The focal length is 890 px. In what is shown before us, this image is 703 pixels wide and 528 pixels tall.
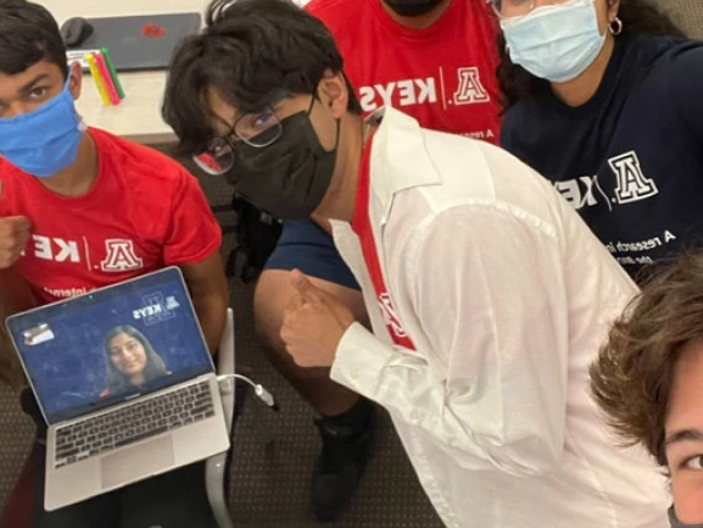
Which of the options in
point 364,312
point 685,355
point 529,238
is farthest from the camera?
point 364,312

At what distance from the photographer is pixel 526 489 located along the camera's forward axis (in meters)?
1.32

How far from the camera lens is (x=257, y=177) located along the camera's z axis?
4.65 ft

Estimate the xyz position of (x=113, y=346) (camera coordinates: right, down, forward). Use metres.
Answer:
(-0.49, 0.17, 1.86)

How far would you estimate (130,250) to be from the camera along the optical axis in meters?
1.94

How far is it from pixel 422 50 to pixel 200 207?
2.10 ft

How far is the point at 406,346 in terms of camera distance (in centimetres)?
152

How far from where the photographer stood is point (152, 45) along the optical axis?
96.3 inches

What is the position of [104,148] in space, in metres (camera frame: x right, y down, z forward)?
(-0.53, -0.25, 1.95)

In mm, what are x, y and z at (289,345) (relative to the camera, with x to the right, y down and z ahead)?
(-102, 135, 1471)

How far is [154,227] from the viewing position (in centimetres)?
193

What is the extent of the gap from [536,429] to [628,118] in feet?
2.34

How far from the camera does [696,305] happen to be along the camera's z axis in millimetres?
875

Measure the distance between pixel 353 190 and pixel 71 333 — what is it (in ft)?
2.47

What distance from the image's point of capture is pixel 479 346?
114cm

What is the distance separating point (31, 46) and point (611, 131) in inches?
45.4

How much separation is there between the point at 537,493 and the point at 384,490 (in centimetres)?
109

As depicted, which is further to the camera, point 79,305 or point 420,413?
point 79,305

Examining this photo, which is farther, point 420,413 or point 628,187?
point 628,187

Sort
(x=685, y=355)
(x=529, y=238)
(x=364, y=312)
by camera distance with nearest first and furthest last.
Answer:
(x=685, y=355)
(x=529, y=238)
(x=364, y=312)

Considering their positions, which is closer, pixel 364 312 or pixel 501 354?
pixel 501 354

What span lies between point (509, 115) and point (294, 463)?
1.17 m

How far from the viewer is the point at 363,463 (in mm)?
2393
